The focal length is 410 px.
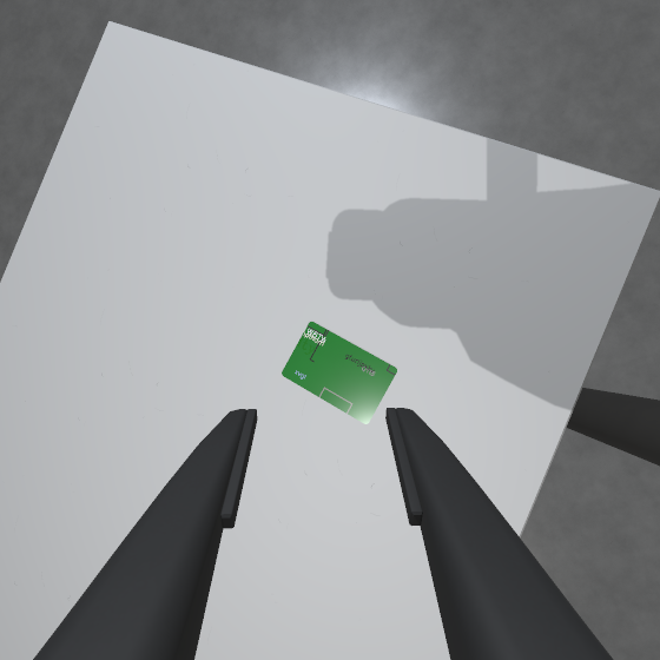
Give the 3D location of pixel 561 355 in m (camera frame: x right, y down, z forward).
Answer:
(0.183, 0.020, 0.321)

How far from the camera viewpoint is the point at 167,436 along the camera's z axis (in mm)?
366

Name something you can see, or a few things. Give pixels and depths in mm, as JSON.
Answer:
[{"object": "card", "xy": [340, 373], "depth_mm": 346}]

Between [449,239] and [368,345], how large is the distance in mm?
112

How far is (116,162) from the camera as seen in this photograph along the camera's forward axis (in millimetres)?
392

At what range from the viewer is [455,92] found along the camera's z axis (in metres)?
1.031

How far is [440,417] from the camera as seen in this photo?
0.332 m

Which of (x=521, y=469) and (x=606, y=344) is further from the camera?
(x=606, y=344)

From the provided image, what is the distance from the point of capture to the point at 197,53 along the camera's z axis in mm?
386

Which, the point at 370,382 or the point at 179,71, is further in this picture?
the point at 179,71

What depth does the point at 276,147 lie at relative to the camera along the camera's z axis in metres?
0.368

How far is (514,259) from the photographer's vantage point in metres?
0.331

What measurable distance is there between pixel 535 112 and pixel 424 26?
14.41 inches

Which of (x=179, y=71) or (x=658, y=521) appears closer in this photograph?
(x=179, y=71)

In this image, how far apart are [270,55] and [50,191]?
0.948 meters

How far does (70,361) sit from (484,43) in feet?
3.866

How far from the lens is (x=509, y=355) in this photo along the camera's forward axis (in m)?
0.327

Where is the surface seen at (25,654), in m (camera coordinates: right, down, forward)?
(-0.280, 0.298, 0.374)
